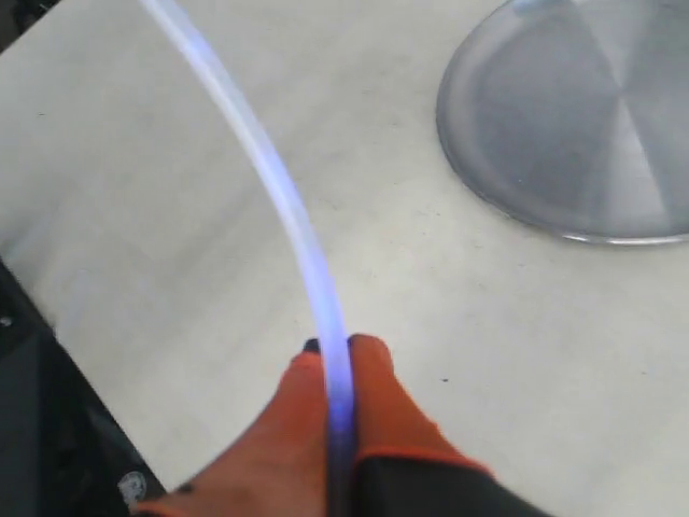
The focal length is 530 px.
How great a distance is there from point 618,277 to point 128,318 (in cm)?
37.0

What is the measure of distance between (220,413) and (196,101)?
32.9cm

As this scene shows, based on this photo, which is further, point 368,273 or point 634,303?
point 368,273

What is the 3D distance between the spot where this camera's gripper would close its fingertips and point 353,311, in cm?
25.7

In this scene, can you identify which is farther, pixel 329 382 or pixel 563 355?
pixel 563 355

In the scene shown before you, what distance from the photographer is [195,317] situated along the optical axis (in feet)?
1.388

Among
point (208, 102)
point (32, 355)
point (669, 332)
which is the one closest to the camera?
point (669, 332)

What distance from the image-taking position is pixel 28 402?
416 mm

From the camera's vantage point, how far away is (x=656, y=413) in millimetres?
285

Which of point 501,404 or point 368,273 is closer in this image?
point 501,404

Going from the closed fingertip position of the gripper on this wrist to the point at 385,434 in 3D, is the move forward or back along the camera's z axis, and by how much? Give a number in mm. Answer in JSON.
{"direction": "back", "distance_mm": 43}

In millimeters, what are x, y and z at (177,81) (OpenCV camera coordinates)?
(-183, -172, 588)

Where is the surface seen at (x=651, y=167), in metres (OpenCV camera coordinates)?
(0.201, -0.045, 0.348)

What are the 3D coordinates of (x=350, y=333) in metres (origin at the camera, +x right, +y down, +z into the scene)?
(0.005, 0.067, 0.369)

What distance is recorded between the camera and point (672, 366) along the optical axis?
11.50 inches

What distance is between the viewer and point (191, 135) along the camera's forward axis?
53.5 centimetres

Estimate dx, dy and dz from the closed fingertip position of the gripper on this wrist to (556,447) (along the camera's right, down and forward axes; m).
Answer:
(0.117, 0.083, 0.173)

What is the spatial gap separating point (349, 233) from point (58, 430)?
0.909 ft

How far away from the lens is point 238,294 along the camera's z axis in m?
0.418

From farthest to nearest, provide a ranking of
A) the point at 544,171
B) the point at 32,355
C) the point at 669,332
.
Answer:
the point at 32,355 > the point at 544,171 > the point at 669,332

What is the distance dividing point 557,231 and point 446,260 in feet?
0.242

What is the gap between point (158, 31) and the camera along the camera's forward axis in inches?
25.69

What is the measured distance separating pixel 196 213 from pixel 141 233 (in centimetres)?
5.8

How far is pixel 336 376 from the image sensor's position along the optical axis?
0.097m

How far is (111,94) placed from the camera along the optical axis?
622 millimetres

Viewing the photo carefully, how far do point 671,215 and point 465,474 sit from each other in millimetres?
320

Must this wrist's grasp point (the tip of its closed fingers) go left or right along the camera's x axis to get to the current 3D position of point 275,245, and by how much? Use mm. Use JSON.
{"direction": "left", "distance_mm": 55}
